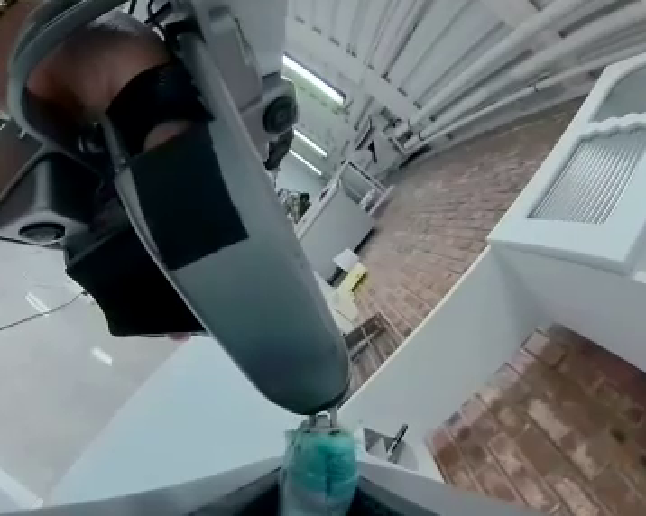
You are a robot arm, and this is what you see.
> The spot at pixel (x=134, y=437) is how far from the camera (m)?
That's 0.231m.
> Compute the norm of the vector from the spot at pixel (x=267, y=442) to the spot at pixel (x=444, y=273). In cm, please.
Close to 107.1cm.
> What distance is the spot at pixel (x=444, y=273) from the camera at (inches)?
The depth is 46.7in.
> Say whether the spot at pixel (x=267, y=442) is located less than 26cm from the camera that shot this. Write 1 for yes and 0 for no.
0
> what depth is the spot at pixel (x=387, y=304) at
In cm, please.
Around 146.5cm.
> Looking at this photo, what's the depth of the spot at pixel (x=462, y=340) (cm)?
52.4cm from the camera.
